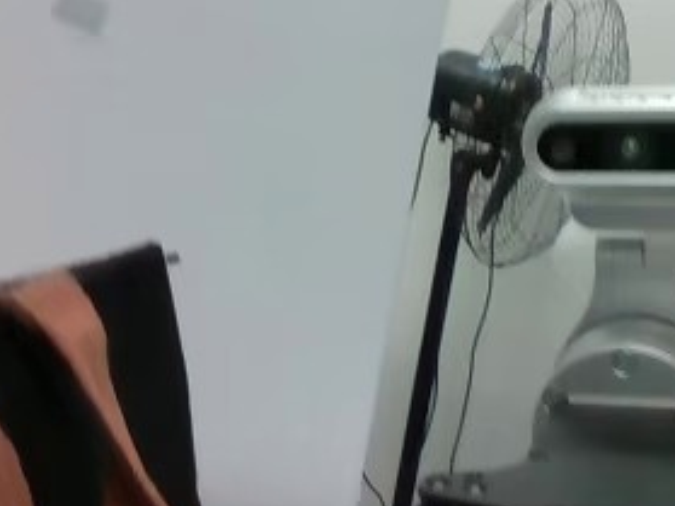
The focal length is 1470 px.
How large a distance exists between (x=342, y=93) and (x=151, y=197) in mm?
122

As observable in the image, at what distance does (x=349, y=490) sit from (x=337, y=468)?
1.4cm

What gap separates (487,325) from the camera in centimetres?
279.9

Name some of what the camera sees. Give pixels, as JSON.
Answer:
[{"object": "fan", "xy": [497, 95]}]

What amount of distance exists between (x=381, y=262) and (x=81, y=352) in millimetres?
531

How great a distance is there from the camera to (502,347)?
2.80 metres

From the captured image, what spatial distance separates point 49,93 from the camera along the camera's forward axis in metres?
0.82

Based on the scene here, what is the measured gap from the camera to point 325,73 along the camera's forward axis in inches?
31.72

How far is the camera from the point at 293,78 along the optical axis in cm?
80.8

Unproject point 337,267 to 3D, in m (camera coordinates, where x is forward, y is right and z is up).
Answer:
(0.819, 0.000, -0.008)

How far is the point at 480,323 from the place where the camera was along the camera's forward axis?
279.8cm

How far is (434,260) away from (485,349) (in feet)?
0.64

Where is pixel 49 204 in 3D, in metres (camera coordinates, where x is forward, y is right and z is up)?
(0.828, -0.161, 0.027)

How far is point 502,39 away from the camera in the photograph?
2.45 meters

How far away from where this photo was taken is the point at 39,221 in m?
0.83
